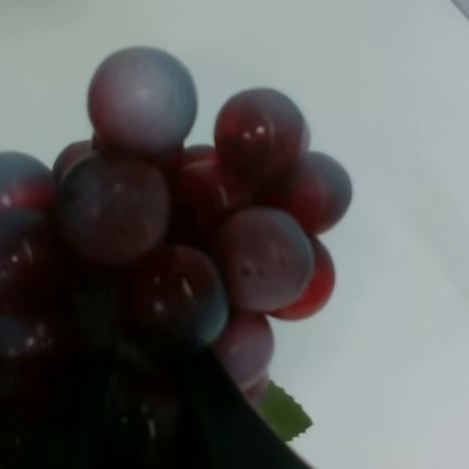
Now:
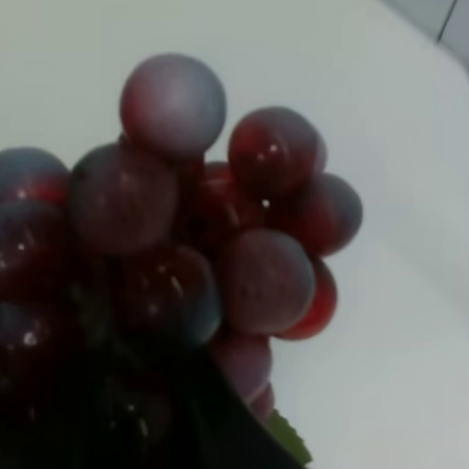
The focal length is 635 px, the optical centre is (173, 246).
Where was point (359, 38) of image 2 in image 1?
[393, 3]
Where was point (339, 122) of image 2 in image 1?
[362, 81]
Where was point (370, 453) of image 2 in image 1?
[344, 417]
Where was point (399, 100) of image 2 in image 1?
[425, 71]
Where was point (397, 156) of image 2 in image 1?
[415, 126]
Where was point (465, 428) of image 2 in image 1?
[444, 407]
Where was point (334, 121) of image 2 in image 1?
[357, 79]
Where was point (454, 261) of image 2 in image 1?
[457, 241]
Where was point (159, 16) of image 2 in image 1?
out of view
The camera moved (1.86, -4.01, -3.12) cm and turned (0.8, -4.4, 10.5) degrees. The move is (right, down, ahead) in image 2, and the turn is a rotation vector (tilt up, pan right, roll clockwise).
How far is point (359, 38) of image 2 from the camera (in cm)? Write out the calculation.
Same point in image 1: (393, 3)
Lens distortion: small
Without the rotation = (393, 3) rotated by (-0.8, 4.4, -10.5) degrees = (399, -35)
Shift in y = -35 - 38 = -73 px
Pixels from centre = -35 - 246 = -281 px
Depth = (focal length * move down - pixels from centre * move ahead) / shift = (635 * (-4.01) - (-281) * (-3.12)) / (-73) = (-2546.35 - 876.72) / (-73) = -3423.07 / (-73) = 46.9 cm
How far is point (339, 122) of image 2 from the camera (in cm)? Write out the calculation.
Same point in image 1: (362, 81)
Lens distortion: small
Without the rotation = (362, 81) rotated by (-0.8, 4.4, -10.5) degrees = (382, 50)
Shift in y = 50 - 122 = -72 px
Pixels from centre = 50 - 246 = -196 px
Depth = (focal length * move down - pixels from centre * move ahead) / shift = (635 * (-4.01) - (-196) * (-3.12)) / (-72) = (-2546.35 - 611.52) / (-72) = -3157.87 / (-72) = 43.9 cm
